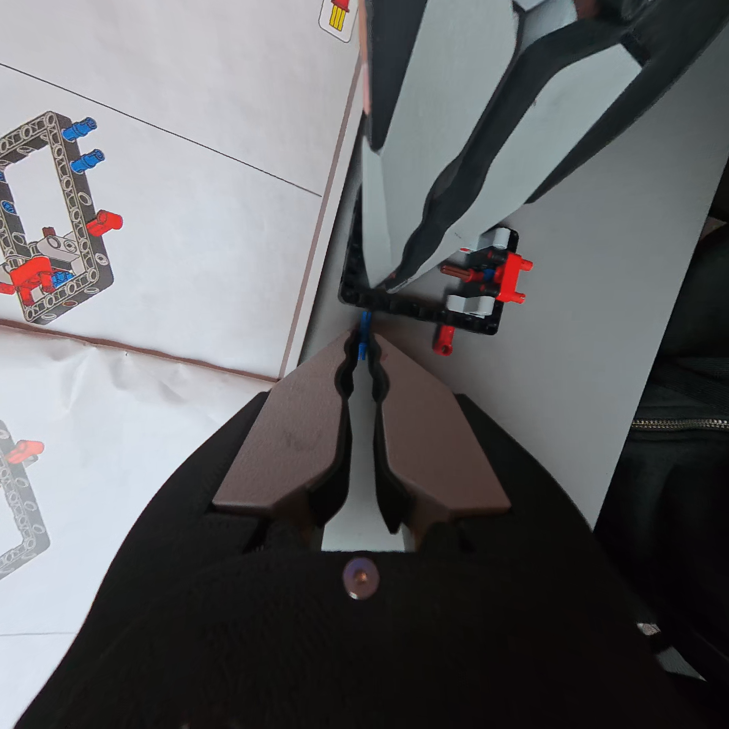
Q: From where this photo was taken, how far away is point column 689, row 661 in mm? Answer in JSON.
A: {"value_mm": 228}
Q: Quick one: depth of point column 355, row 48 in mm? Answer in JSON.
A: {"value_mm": 131}
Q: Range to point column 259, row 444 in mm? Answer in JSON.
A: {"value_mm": 78}
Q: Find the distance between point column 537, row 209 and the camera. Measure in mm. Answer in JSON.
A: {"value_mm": 174}
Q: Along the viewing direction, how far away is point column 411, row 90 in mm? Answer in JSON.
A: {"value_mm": 77}
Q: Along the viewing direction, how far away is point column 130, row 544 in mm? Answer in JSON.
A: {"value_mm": 58}
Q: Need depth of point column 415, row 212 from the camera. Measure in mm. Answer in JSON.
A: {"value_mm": 106}
